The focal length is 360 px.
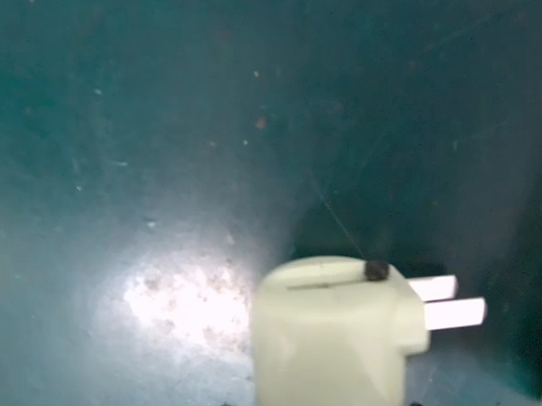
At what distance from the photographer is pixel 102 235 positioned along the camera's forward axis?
0.110 meters

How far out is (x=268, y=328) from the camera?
0.273ft

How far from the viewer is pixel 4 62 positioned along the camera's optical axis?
0.102 meters

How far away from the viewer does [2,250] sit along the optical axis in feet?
0.379

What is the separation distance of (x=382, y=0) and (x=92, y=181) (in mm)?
87

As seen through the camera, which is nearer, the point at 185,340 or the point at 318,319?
the point at 318,319

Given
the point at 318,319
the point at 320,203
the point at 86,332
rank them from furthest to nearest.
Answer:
the point at 86,332, the point at 320,203, the point at 318,319

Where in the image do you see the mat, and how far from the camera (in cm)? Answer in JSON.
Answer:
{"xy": [9, 130], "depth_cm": 10.6}

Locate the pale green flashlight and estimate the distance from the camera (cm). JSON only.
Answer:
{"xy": [322, 381], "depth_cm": 7.7}

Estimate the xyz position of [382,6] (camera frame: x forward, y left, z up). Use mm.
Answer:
(85, -27, 43)

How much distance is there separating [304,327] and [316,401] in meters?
0.016

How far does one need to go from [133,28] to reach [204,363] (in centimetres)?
9.1

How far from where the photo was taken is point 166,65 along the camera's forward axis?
9.6cm

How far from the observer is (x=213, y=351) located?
0.114m

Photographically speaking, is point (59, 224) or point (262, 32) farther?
point (59, 224)

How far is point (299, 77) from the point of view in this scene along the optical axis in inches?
3.62

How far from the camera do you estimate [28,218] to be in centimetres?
11.2

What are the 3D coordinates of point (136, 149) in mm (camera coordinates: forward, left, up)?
(102, 35, 13)

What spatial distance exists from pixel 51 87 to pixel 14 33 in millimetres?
14
